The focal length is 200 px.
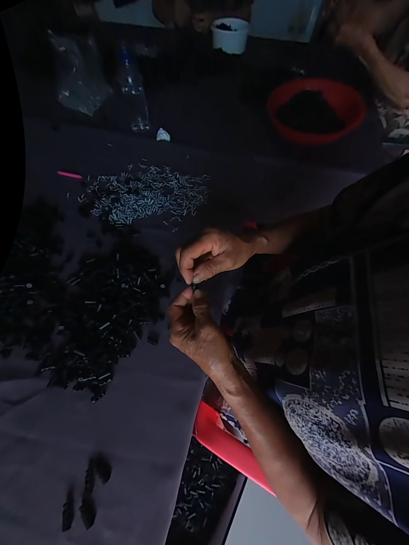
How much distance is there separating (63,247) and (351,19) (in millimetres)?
1004

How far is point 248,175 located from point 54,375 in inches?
23.46

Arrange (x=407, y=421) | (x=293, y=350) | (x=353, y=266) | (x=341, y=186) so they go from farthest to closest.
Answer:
(x=341, y=186)
(x=293, y=350)
(x=353, y=266)
(x=407, y=421)

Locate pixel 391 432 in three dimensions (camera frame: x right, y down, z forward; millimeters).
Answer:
(125, 107, 135)

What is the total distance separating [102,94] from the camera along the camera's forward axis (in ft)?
2.20

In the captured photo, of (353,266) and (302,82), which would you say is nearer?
(353,266)

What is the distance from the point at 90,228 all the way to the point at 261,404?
0.45 m

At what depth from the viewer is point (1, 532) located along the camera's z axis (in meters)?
0.24

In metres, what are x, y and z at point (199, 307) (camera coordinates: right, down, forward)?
(-0.006, 0.044, 0.256)

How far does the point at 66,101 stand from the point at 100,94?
0.379ft

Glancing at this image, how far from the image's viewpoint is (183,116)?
0.77 m

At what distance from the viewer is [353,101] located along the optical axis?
0.64m

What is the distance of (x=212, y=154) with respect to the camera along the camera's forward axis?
595 millimetres

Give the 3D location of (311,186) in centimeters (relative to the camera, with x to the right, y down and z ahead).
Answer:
(29.6, -23.7, 55.7)

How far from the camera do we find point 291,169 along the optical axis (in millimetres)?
539

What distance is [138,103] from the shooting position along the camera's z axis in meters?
0.58

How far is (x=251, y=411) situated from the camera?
0.769ft

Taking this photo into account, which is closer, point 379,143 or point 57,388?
point 57,388

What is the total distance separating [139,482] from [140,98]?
844 millimetres

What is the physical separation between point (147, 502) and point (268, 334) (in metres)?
0.26

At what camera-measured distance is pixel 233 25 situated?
838 millimetres

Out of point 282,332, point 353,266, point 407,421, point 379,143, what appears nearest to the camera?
point 407,421
